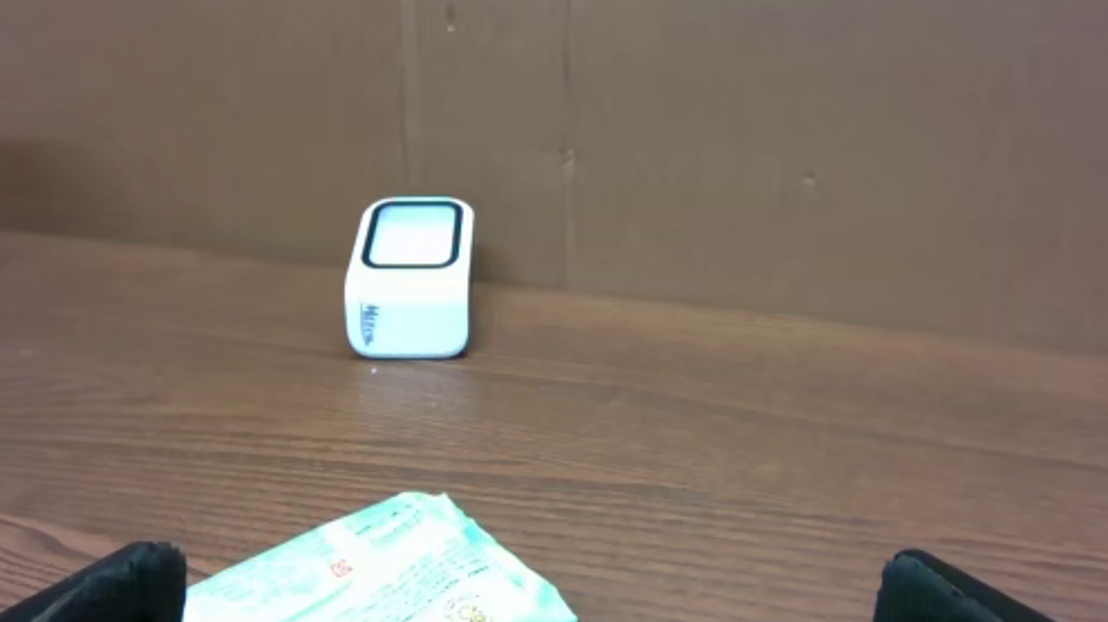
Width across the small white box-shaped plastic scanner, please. about 8.7 centimeters
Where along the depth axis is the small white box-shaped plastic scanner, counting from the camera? about 52.2 centimeters
